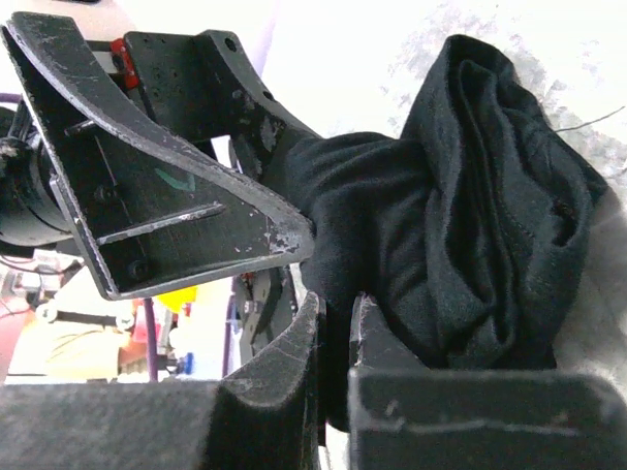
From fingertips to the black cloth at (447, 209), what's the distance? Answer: Something like 4.9 centimetres.
